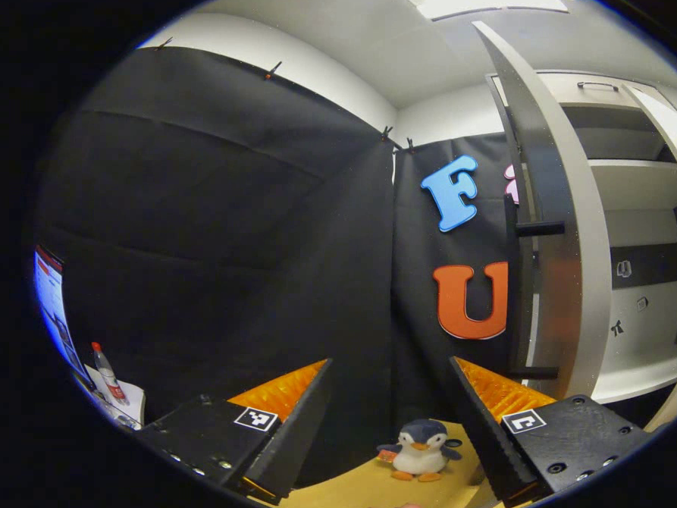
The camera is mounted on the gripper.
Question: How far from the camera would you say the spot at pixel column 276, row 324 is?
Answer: 24.3 in from the camera.

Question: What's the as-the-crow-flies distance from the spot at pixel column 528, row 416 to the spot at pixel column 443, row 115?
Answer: I'd say 83.9 in.

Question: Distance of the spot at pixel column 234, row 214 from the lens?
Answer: Looks like 23.1 in.

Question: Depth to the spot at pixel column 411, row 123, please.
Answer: The depth is 69.6 in.

